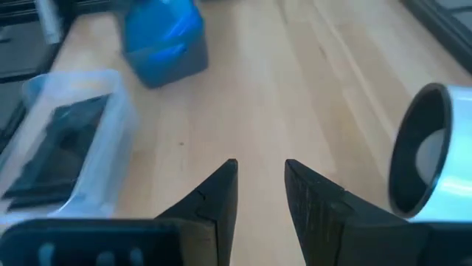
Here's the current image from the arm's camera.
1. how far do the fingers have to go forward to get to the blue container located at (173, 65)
Around 0.295 metres
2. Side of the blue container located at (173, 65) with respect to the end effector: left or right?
Left
